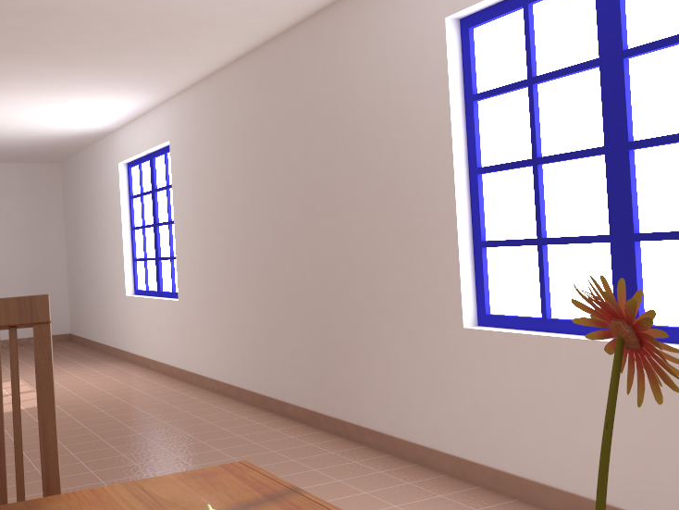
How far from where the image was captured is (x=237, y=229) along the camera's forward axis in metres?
6.03

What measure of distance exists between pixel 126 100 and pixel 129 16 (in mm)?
2567

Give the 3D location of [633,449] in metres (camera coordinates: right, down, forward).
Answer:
(1.05, 0.70, 3.03)

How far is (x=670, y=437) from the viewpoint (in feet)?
9.50

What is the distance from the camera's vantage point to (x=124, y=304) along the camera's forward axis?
8819 mm

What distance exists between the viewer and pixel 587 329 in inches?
130

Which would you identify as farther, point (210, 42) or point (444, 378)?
point (210, 42)

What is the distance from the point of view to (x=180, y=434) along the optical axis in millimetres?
5082

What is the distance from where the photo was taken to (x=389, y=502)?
3.59 metres

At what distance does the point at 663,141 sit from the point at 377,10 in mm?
1845

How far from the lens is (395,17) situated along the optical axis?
4.14m

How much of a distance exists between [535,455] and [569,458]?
19 cm

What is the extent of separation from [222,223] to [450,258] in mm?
2800

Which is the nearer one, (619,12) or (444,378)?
(619,12)

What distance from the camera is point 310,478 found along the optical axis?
401 cm

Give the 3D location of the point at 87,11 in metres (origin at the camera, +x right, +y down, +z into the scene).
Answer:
(-1.40, -1.35, 4.46)

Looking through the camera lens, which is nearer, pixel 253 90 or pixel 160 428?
pixel 160 428

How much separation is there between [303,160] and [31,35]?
1816 millimetres

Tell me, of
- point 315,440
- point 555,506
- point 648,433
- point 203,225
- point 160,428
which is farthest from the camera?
point 203,225

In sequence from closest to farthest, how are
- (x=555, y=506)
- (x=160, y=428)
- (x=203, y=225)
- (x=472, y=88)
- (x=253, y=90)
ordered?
1. (x=555, y=506)
2. (x=472, y=88)
3. (x=160, y=428)
4. (x=253, y=90)
5. (x=203, y=225)

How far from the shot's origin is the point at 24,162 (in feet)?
36.0

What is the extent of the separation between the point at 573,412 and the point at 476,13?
1.79 m

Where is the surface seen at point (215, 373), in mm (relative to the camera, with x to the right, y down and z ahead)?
(-1003, 954, 6579)
